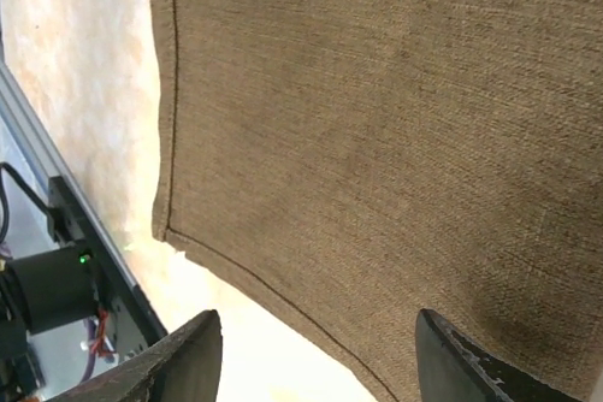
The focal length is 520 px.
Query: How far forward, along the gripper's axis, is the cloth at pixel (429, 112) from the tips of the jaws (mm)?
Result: 51 millimetres
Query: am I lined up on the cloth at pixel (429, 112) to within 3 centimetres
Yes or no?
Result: No
